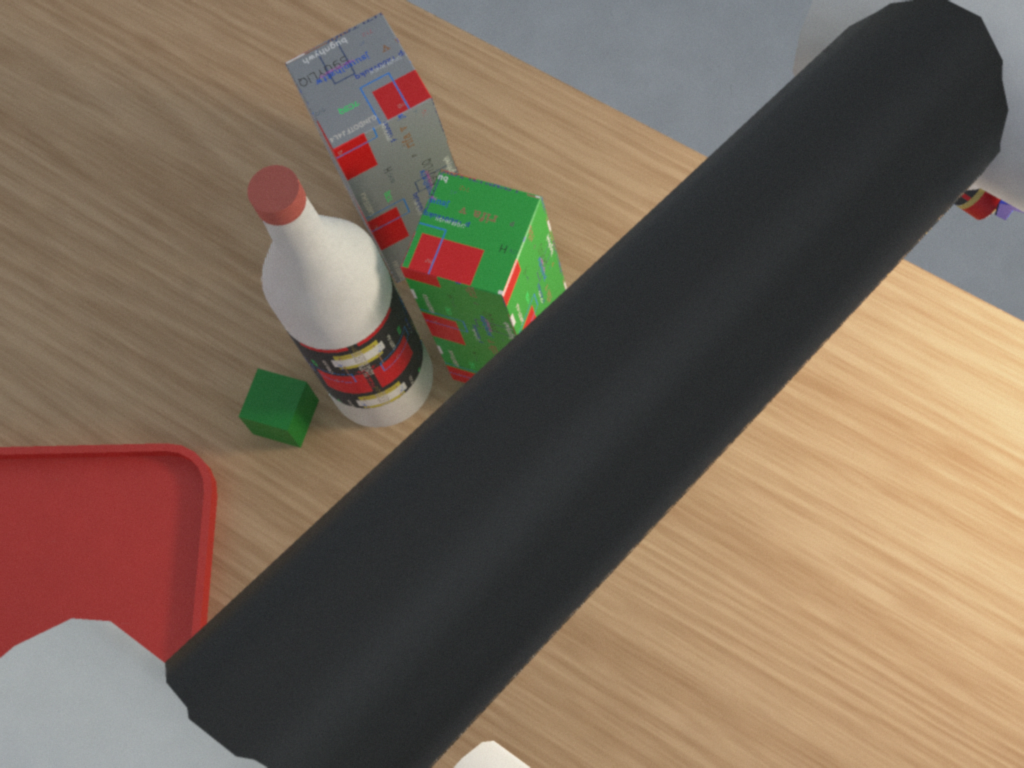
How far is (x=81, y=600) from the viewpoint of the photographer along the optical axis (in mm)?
1266

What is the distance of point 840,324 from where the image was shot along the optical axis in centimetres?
62.8

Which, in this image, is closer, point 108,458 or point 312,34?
point 108,458

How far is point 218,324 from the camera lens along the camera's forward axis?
1331 millimetres

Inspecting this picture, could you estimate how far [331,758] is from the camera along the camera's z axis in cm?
48.2

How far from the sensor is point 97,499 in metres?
1.291

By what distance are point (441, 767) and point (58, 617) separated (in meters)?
0.294

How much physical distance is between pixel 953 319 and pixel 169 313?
568 mm

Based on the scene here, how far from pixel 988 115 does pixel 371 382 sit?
0.618 meters

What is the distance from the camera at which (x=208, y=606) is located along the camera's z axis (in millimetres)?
1255

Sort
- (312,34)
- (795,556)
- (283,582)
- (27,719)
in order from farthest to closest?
(312,34), (795,556), (283,582), (27,719)

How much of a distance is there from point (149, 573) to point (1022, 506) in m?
0.600

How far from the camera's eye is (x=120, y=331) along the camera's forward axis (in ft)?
4.396

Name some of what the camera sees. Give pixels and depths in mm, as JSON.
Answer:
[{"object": "bottle", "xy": [339, 305], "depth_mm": 1102}]

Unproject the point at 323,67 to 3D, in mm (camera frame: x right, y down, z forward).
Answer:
(-121, -202, 1153)

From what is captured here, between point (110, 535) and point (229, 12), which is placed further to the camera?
point (229, 12)

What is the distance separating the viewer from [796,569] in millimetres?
1207

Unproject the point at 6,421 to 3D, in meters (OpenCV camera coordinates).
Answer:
(-0.372, 0.028, 1.327)
